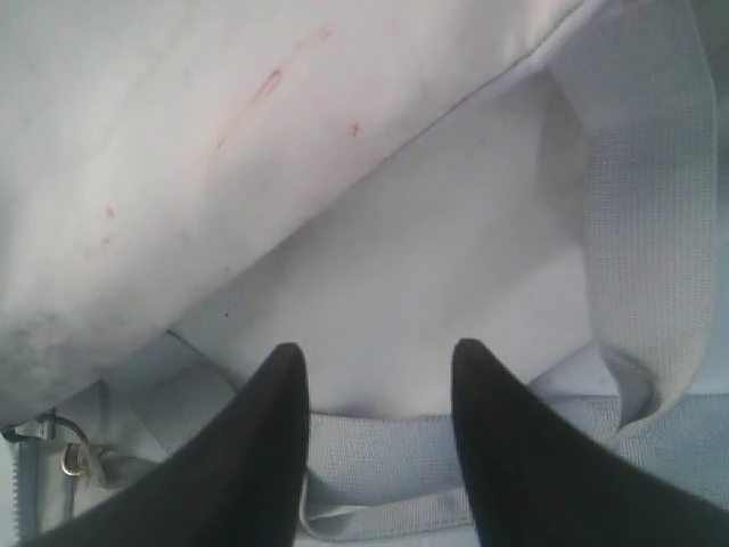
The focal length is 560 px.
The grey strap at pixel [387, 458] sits 23.6 centimeters from the camera.
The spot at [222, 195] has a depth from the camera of 16.3 centimeters.
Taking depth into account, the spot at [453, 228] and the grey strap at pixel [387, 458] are 10.0 centimeters apart.
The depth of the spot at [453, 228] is 22.3 centimeters.
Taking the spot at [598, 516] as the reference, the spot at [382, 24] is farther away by 9.3 centimeters.
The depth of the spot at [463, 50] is 14.5 centimeters.
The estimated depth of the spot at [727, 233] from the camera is 18.4 centimeters.
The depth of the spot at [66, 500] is 29.6 centimeters.
